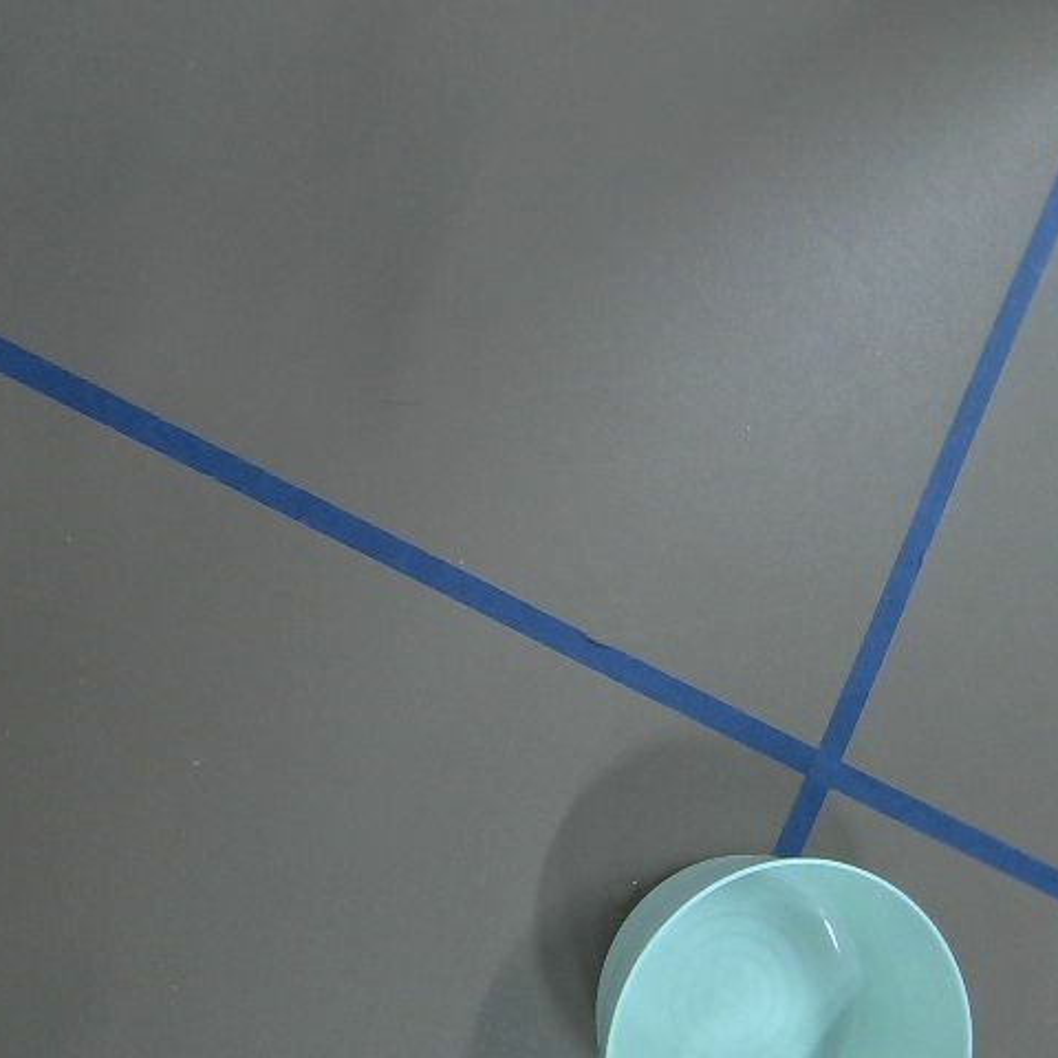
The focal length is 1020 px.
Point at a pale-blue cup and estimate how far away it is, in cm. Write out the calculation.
Position in the image: (754, 957)
Opposite edges: (607, 956), (953, 956)
Apparent size = 953 − 607 = 346 px
Real size ≈ 10.6 cm
Distance from the camera = focal length × real size / apparent size = 1020 × 10.6 / 346 = 31.2 cm
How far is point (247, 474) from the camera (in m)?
0.330
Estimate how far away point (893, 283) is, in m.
0.368
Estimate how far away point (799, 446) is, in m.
0.360
